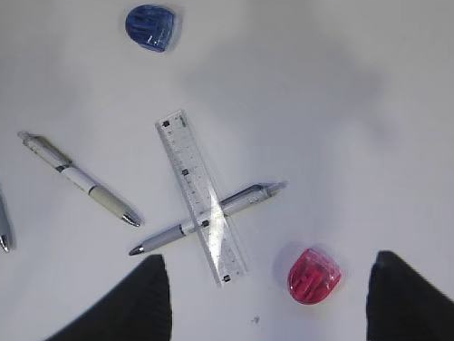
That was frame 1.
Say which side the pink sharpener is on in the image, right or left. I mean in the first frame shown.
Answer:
right
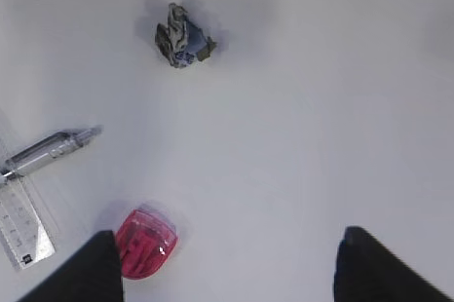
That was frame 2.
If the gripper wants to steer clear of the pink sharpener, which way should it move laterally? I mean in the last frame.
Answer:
right
